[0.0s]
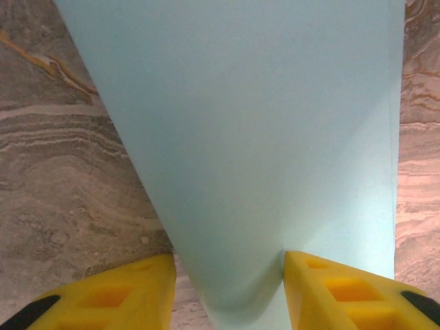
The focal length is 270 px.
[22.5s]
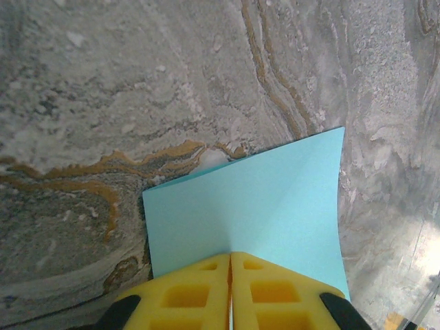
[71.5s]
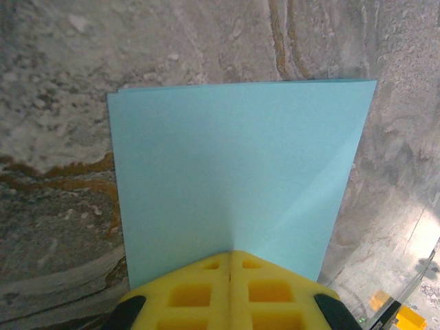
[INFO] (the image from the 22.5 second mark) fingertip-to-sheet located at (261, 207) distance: 2.4 centimeters
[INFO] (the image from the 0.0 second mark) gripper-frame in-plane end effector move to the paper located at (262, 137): right: 1.0 centimeters, then up: 4.4 centimeters
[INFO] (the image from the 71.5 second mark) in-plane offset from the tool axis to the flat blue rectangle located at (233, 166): right: 0.2 centimeters, then up: 3.9 centimeters
